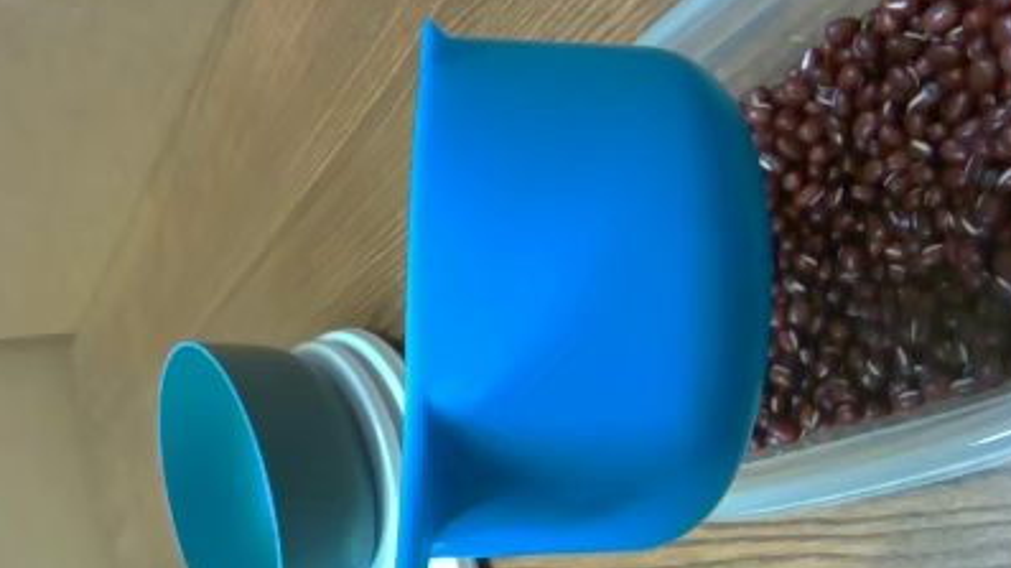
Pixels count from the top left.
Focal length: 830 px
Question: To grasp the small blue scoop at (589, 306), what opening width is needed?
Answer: ~0.043 m

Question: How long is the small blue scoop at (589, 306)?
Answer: ~0.063 m

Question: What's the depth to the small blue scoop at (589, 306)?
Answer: ~0.091 m

